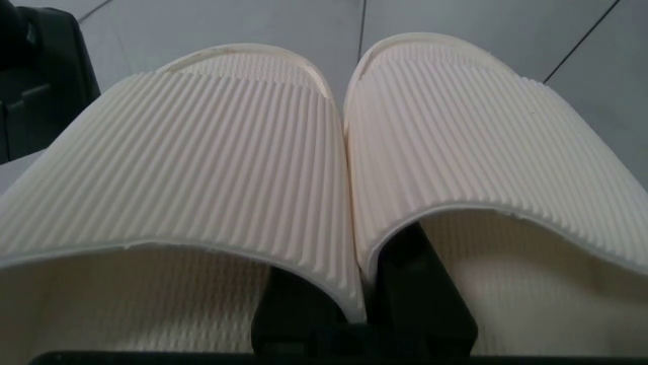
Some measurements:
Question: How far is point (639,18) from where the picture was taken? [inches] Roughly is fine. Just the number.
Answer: 8

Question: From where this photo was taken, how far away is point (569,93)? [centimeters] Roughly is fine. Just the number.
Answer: 26

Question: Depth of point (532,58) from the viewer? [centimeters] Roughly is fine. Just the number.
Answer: 28

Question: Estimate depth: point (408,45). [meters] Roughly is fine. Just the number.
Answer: 0.16

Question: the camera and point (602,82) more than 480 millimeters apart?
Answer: No.

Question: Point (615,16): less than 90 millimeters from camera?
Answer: No.

